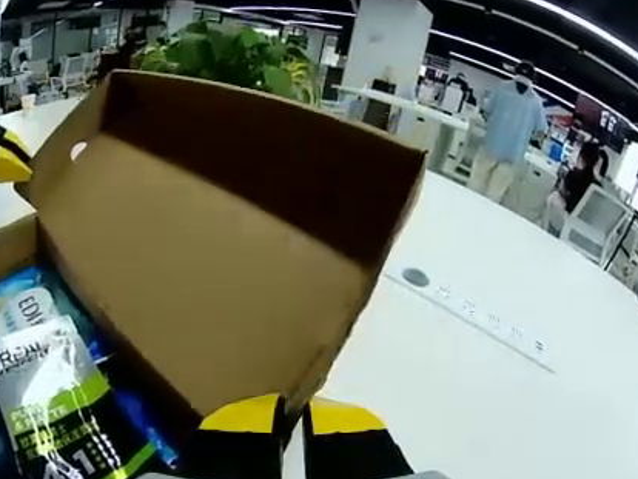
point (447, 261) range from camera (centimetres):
49.5
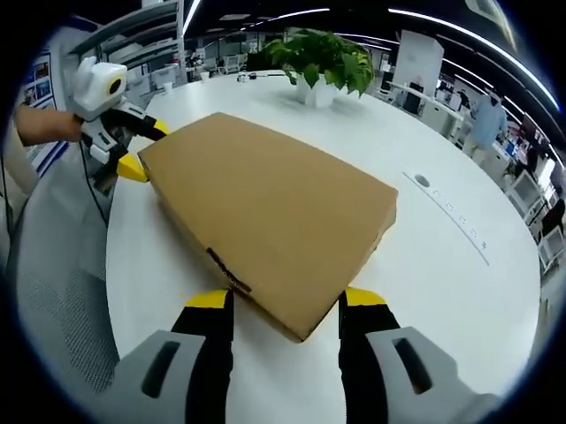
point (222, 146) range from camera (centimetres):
19.3
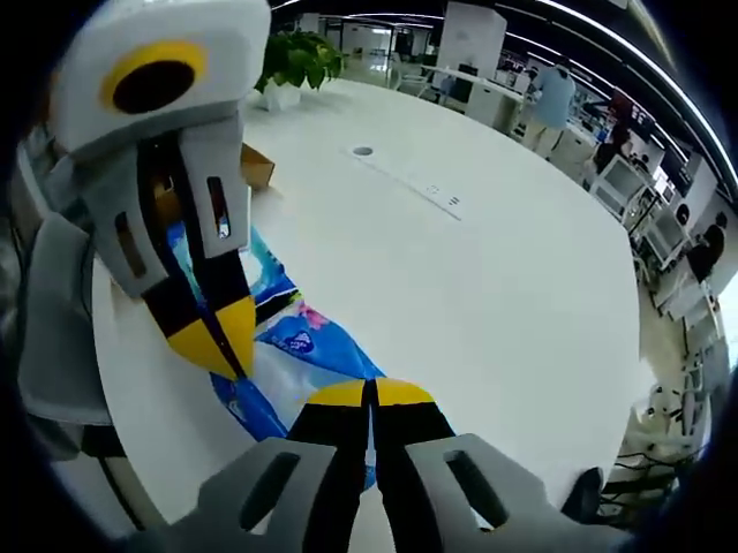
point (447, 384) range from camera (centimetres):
20.8
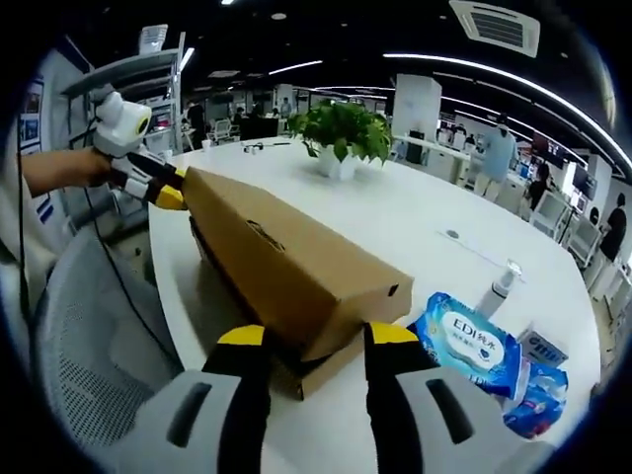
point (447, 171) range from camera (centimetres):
251.5
